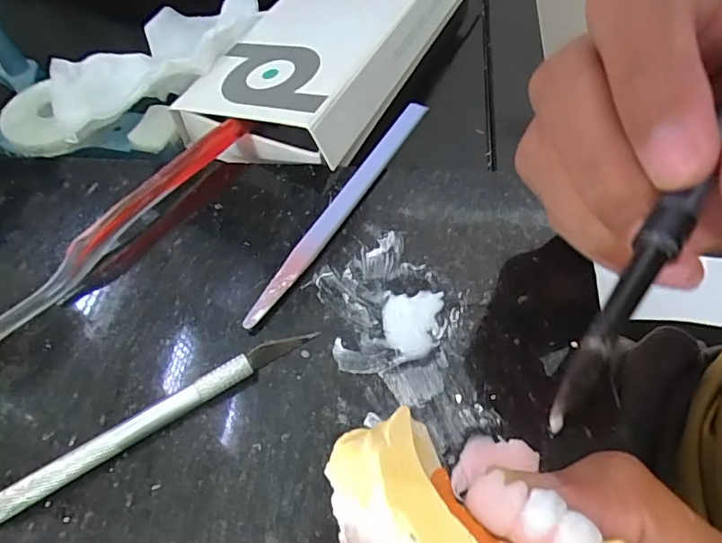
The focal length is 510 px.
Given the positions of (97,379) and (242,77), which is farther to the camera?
(242,77)

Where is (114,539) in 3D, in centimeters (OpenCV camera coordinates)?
(-7.5, 8.2, 15.6)

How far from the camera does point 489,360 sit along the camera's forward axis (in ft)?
0.591

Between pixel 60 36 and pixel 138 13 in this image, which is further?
pixel 60 36

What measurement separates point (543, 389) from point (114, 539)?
14.4 centimetres

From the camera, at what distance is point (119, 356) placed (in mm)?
191

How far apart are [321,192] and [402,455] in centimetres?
15.3

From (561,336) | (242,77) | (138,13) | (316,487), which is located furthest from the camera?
(138,13)

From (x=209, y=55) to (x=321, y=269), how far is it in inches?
5.78

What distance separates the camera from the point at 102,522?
6.27 inches

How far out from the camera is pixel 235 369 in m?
0.178

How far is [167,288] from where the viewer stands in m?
0.206

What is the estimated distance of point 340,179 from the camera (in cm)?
23.1

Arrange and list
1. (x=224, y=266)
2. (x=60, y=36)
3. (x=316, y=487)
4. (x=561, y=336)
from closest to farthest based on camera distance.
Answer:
(x=316, y=487), (x=561, y=336), (x=224, y=266), (x=60, y=36)

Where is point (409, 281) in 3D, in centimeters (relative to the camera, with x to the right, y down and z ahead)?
(1.9, 0.4, 20.0)

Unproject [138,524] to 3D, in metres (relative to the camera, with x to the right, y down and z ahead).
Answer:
(-0.068, 0.078, 0.158)

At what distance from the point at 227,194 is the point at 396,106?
124mm

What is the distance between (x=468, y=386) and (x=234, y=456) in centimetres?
8.1

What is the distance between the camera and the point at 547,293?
0.193 m

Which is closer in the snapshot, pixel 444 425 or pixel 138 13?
pixel 444 425

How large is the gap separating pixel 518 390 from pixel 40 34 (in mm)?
505

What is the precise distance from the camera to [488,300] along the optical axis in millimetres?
192

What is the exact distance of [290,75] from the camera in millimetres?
250
